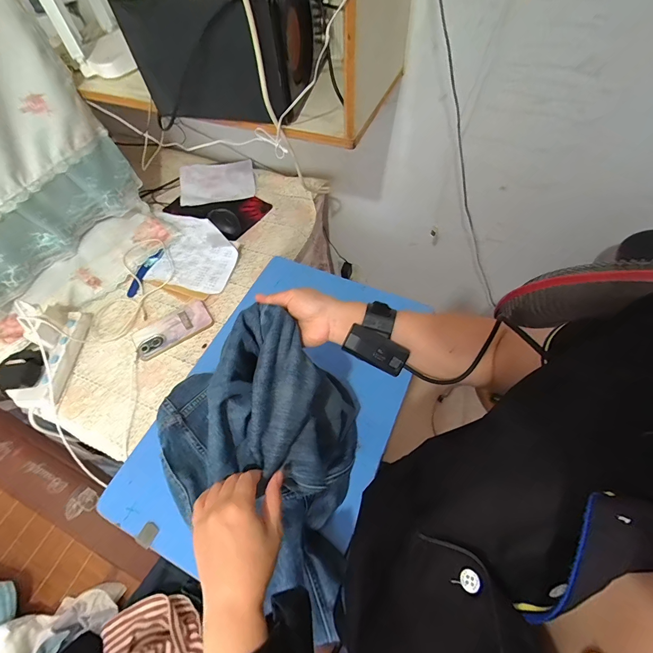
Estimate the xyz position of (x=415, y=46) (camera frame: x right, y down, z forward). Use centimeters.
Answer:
(16.8, -52.9, 65.2)

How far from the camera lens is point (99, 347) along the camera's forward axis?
2.439 ft

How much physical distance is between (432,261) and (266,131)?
65.4 cm

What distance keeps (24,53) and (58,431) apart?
700 mm

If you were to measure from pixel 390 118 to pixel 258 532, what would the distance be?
2.728 ft

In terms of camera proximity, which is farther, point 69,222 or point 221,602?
point 69,222

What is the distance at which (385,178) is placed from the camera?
91.0 centimetres

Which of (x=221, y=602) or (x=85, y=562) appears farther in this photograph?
(x=85, y=562)

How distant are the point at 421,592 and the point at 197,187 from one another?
1038 mm

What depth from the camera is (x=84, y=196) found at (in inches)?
31.23

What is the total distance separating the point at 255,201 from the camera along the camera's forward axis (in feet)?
3.216

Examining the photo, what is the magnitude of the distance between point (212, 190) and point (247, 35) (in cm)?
58.9

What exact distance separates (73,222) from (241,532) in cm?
85.1

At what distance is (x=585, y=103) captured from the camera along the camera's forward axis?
0.580m

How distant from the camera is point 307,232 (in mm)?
937

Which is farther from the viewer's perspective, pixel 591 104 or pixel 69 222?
pixel 69 222

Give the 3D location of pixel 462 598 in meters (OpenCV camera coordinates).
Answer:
(0.072, 0.142, 0.181)

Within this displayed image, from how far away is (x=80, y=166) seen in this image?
0.756 meters

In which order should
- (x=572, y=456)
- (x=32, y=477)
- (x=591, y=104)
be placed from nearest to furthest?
1. (x=572, y=456)
2. (x=591, y=104)
3. (x=32, y=477)

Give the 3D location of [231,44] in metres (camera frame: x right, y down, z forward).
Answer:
(-0.133, -0.396, 0.485)

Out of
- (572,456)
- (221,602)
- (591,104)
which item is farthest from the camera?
(591,104)

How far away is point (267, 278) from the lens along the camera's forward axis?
79.5 cm

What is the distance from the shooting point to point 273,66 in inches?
19.76
